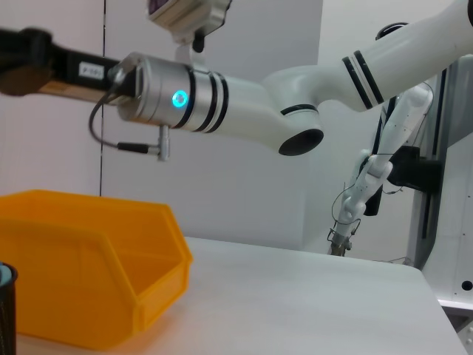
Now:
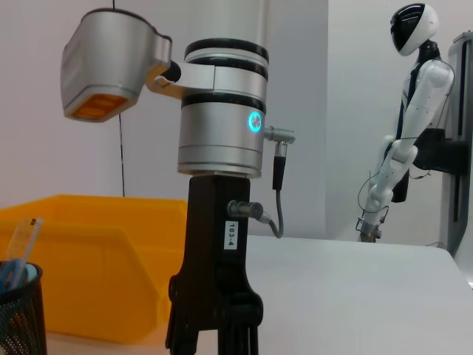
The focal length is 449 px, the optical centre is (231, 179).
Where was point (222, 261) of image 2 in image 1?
moved
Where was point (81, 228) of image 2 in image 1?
[59, 229]
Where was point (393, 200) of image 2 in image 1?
[365, 213]
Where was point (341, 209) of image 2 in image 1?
[314, 219]
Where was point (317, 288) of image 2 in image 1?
[292, 301]
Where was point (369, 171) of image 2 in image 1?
[344, 183]
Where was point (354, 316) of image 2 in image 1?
[329, 333]
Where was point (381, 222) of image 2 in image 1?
[352, 234]
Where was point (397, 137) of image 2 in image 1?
[374, 152]
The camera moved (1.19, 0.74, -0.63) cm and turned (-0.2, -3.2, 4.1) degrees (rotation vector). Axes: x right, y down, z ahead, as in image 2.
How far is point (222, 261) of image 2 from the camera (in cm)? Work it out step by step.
In image 1: it moved, so can't triangulate
Depth: about 27.8 cm
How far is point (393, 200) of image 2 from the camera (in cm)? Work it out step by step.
In image 1: (365, 213)
Lens distortion: small
Corrected for the turn = (365, 213) rotated by (0.2, 3.2, -4.1) degrees = (395, 201)
Disparity in x = 395 - 393 = 2 px, too small to triangulate
Depth: about 203.7 cm
